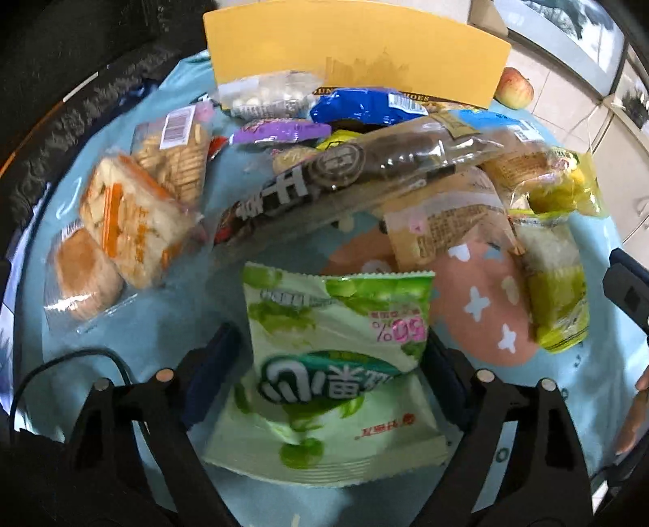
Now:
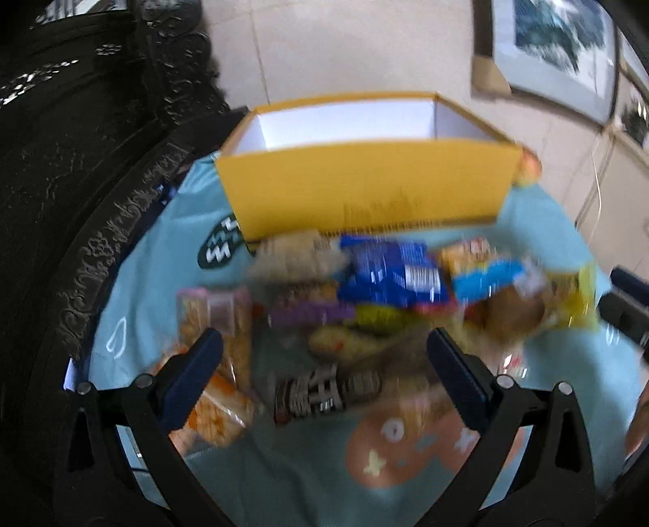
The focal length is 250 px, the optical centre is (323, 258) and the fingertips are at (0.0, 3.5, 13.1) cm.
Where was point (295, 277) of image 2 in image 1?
[267, 102]
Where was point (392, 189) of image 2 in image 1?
[378, 48]
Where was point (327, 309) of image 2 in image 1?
[299, 128]
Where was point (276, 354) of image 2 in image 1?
[233, 184]
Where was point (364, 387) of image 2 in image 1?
[339, 159]
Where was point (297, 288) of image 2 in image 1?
[268, 119]
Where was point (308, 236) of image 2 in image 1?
[285, 70]
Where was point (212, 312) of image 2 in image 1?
[169, 124]
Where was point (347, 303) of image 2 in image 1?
[321, 123]
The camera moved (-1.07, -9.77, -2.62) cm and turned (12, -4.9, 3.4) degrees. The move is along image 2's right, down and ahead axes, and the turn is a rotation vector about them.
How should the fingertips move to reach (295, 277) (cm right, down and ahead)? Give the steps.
Same point in image 1: (267, 102)
Lens distortion: too large to triangulate
Depth: about 20.5 cm
Right of the camera = (x - centre x) * depth / focal length = (295 - 323) * 20.5 / 250 = -2.3 cm
Down from the camera = (y - centre y) * depth / focal length = (277 - 258) * 20.5 / 250 = 1.6 cm
From the fingertips = (right, down, depth) - fingertips = (-2.3, 1.6, 20.5) - (0.0, 3.5, 13.1) = (-2.3, -1.9, 7.4) cm
Between the fingers? no
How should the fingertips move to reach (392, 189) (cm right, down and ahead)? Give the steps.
Same point in image 1: (378, 48)
Lens distortion: too large to triangulate
Depth: about 23.3 cm
Right of the camera: about 6.8 cm
Down from the camera: about -6.8 cm
From the fingertips = (right, down, depth) - fingertips = (6.8, -6.8, 23.3) - (0.0, 3.5, 13.1) = (6.8, -10.3, 10.2) cm
Between the fingers? no
